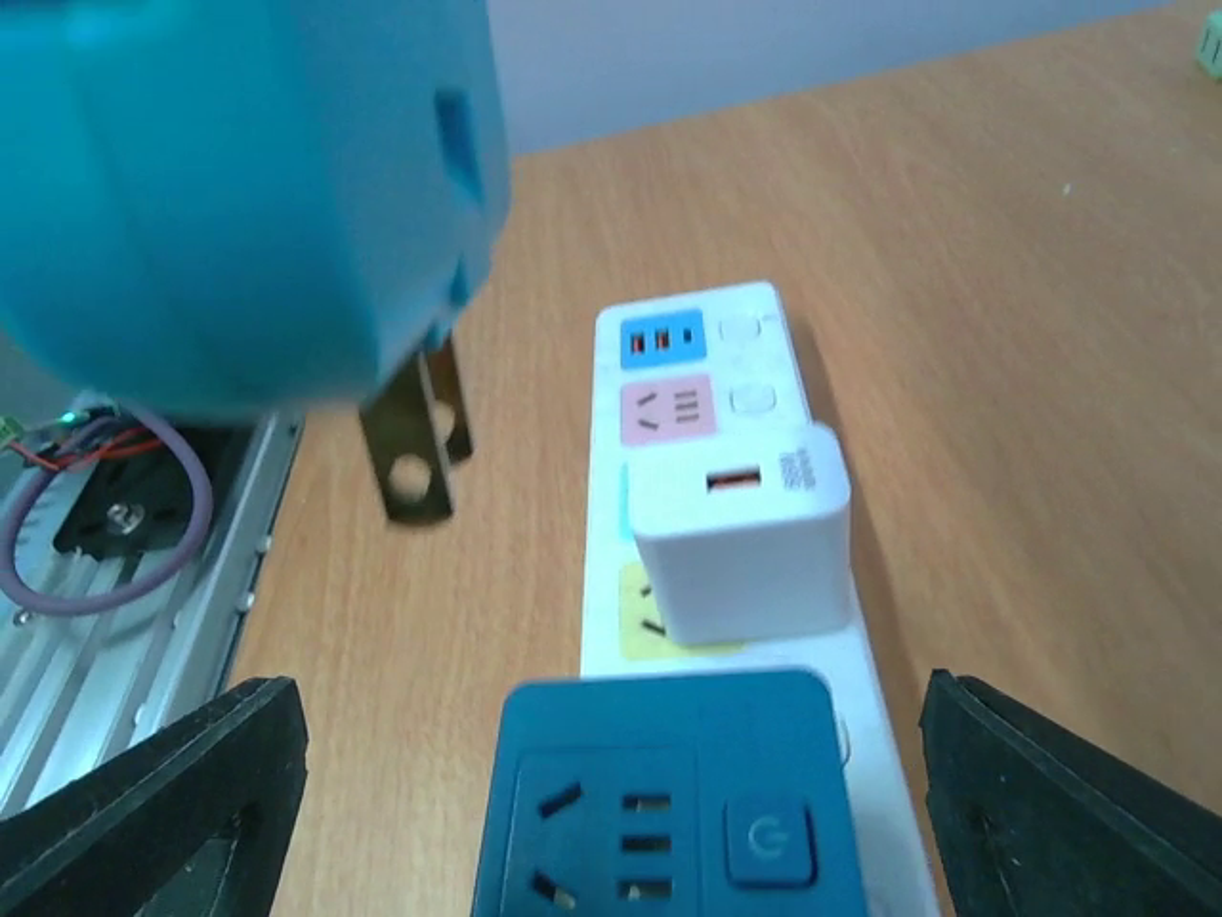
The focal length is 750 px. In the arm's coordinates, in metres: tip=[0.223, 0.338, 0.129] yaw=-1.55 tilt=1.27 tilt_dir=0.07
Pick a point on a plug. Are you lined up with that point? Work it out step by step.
Plug: pixel (669, 797)
Where the gripper would land if lowered straight down: (644, 819)
Error right in the image ≈ 0.004 m
Error up in the image ≈ 0.003 m
Image right, in the arm's axes = (cos(yaw), sin(yaw)) = (cos(-1.55), sin(-1.55)) = (0.021, -1.000)
Image up, in the arm's axes = (-sin(yaw), cos(yaw)) = (1.000, 0.021)
Move = error right × image right + error up × image up = 0.004 × (0.021, -1.000) + 0.003 × (1.000, 0.021) = (0.003, -0.004) m
Goal = tip + move = (0.223, 0.338) + (0.003, -0.004) = (0.226, 0.334) m
Length of the move = √(0.003² + (-0.004)²) = 0.005 m
Lined up (within 0.02 m)? 0.005 < 0.02, so yes
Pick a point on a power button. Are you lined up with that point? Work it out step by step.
Power button: pixel (770, 849)
Where the gripper would land if lowered straight down: (644, 819)
Error right in the image ≈ 0.019 m
Error up in the image ≈ -0.006 m
Image right, in the arm's axes = (cos(yaw), sin(yaw)) = (cos(-1.55), sin(-1.55)) = (0.021, -1.000)
Image up, in the arm's axes = (-sin(yaw), cos(yaw)) = (1.000, 0.021)
Move = error right × image right + error up × image up = 0.019 × (0.021, -1.000) + (-0.006) × (1.000, 0.021) = (-0.006, -0.019) m
Goal = tip + move = (0.223, 0.338) + (-0.006, -0.019) = (0.217, 0.319) m
Length of the move = √((-0.006)² + (-0.019)²) = 0.01992 m
Lined up (within 0.02 m)? 0.01992 < 0.02, so yes
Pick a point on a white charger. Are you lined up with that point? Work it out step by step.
White charger: pixel (739, 516)
Where the gripper would land if lowered straight down: (644, 819)
Error right in the image ≈ 0.022 m
Error up in the image ≈ 0.066 m
Image right, in the arm's axes = (cos(yaw), sin(yaw)) = (cos(-1.55), sin(-1.55)) = (0.021, -1.000)
Image up, in the arm's axes = (-sin(yaw), cos(yaw)) = (1.000, 0.021)
Move = error right × image right + error up × image up = 0.022 × (0.021, -1.000) + 0.066 × (1.000, 0.021) = (0.066, -0.021) m
Goal = tip + move = (0.223, 0.338) + (0.066, -0.021) = (0.289, 0.317) m
Length of the move = √(0.066² + (-0.021)²) = 0.069 m
Lined up (within 0.02 m)? 0.069 ≥ 0.02, so no
